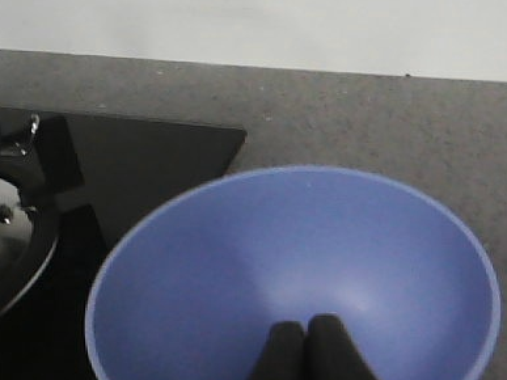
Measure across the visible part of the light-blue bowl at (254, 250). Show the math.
True size ~ 14.5 cm
Opposite edges: (86, 328), (498, 288)
Size in pixels = sqrt((498 - 86)**2 + (328 - 288)**2) = 414 px
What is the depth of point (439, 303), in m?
0.28
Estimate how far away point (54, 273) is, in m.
0.35
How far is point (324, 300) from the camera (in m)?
0.30
